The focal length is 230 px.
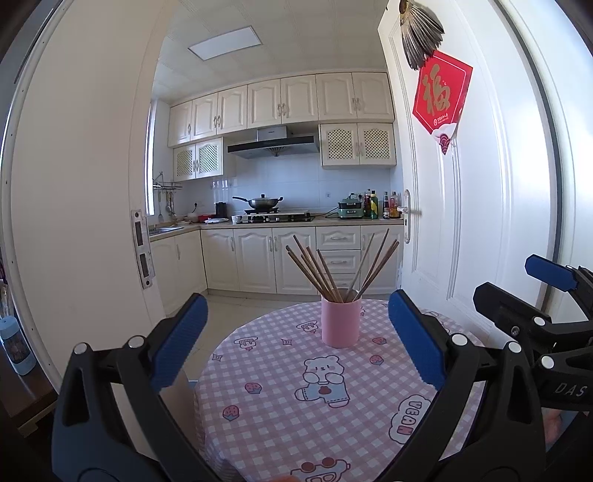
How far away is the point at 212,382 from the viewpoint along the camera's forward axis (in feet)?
1.014

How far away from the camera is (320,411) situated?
0.832 feet

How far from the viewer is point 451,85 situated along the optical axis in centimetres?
48.1

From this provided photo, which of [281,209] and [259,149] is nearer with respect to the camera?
[259,149]

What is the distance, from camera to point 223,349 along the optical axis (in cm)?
41.2

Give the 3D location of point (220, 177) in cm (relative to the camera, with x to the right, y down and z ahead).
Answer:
(-92.3, -60.3, 256.5)

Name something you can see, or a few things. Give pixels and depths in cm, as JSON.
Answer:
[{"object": "pink cup", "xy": [340, 322], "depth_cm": 40.7}, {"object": "red paper charm", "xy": [441, 98], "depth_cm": 55.5}, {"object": "pink checked cloth", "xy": [281, 419], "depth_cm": 24.0}]

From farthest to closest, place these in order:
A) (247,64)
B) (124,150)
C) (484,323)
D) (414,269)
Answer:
(247,64) > (414,269) > (484,323) > (124,150)

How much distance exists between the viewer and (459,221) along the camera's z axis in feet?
1.918

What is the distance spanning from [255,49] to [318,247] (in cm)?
185.8

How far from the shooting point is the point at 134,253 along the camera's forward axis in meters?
0.314

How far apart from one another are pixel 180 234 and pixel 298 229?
3.585 ft

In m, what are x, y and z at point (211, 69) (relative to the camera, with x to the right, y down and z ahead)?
(-0.848, -1.538, 1.710)

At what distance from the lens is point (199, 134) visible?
2.260 metres

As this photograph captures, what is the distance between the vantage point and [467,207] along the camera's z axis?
1.772ft

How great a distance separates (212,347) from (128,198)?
4.688 ft

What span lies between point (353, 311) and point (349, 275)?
1.682 m

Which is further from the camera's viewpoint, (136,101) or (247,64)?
(247,64)
